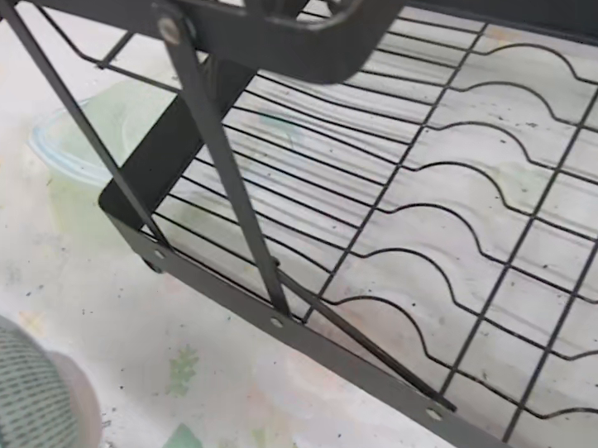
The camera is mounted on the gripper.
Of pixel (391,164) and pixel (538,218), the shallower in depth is pixel (538,218).
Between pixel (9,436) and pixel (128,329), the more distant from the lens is pixel (128,329).
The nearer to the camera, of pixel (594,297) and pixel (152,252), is pixel (594,297).
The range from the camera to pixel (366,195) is 40 cm.
